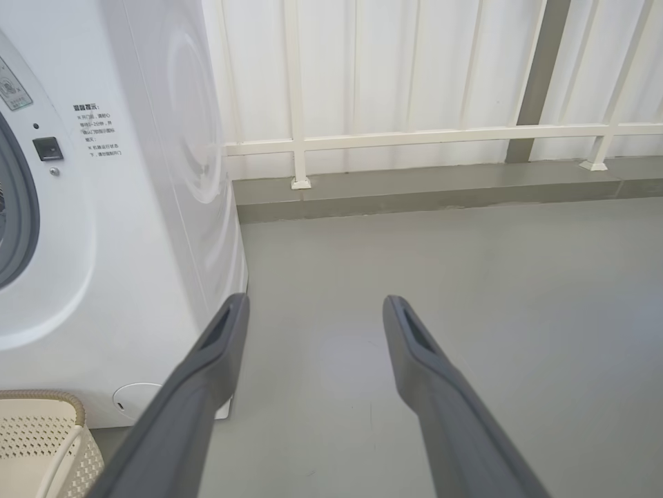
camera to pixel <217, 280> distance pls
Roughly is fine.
0.52 metres

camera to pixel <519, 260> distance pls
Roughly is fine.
0.89 metres

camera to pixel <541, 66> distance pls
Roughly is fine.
1.10 metres

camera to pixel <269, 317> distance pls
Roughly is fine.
0.72 metres

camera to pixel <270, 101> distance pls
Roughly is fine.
1.02 metres

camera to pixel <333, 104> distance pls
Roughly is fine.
1.08 metres

